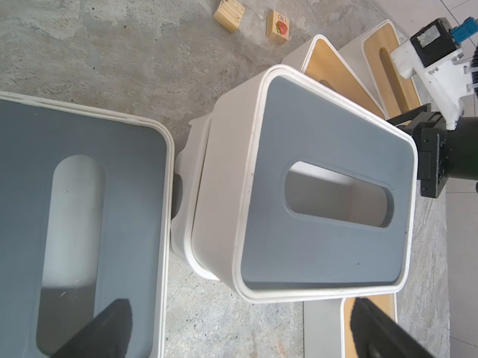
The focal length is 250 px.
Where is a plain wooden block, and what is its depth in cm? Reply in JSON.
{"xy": [230, 11], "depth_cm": 29.6}
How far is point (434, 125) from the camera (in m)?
0.249
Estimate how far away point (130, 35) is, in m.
0.246
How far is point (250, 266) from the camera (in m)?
0.131
